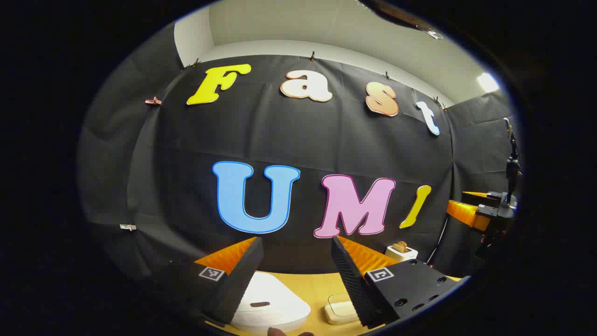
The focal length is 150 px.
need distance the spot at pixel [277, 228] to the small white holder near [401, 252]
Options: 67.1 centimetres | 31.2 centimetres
67.1 centimetres
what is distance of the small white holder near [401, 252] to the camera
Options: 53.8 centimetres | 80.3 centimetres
53.8 centimetres
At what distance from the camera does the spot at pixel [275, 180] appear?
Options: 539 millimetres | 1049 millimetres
539 millimetres
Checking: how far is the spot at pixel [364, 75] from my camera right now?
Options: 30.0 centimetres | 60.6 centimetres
60.6 centimetres
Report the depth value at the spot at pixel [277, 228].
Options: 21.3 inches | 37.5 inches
21.3 inches
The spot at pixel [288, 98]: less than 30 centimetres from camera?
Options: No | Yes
No
